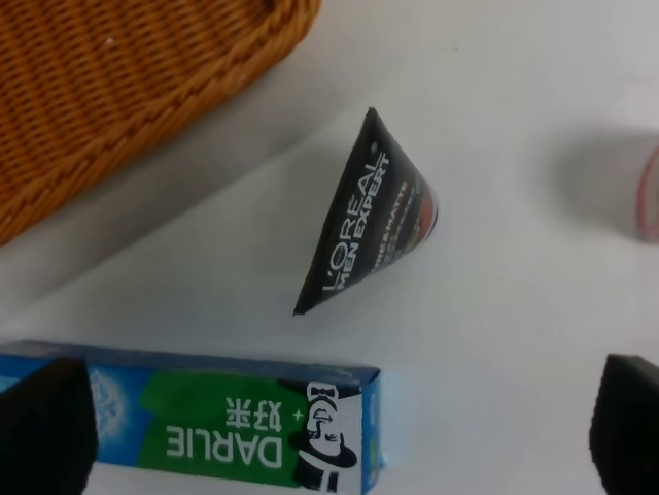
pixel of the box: (206, 428)
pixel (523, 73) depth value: 32 cm
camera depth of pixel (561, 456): 33 cm
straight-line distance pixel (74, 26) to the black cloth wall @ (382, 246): no black cloth wall in this image
